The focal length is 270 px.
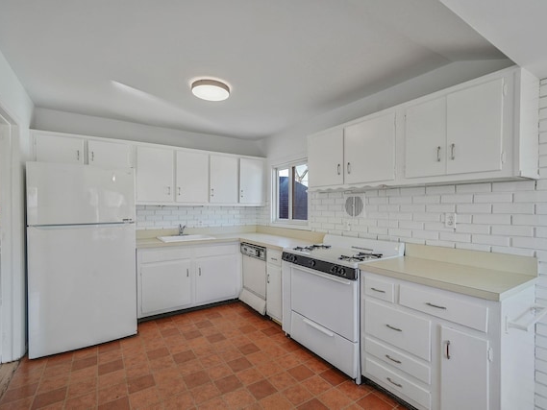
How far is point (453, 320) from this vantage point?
1486mm

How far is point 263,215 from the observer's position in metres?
4.33

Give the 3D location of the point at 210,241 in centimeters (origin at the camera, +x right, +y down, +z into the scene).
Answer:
(-80, 46, 337)

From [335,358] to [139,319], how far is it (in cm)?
219

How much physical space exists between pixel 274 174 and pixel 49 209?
2788mm

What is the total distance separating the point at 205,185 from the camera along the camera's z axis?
370 cm

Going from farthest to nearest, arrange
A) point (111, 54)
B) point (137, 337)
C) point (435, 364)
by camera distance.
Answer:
point (137, 337), point (111, 54), point (435, 364)

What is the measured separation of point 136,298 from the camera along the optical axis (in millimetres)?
2946

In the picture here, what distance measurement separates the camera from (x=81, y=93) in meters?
2.58

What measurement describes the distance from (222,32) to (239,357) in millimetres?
2501

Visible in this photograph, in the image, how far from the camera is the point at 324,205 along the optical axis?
10.6 ft

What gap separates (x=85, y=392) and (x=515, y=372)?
2.71m

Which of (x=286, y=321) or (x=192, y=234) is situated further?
(x=192, y=234)

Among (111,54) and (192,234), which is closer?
(111,54)

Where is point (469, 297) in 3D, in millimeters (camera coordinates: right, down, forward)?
(1034, 487, 1431)

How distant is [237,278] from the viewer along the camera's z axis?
3597mm

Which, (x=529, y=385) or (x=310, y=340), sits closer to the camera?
(x=529, y=385)

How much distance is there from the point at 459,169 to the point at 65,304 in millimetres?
3334

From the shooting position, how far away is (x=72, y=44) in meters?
1.80

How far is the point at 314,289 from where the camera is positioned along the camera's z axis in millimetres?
2332

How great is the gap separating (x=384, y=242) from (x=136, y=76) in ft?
8.41

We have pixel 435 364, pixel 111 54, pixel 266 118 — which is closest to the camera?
pixel 435 364

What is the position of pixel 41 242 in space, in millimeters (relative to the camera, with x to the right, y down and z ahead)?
(-1999, 323, 2299)
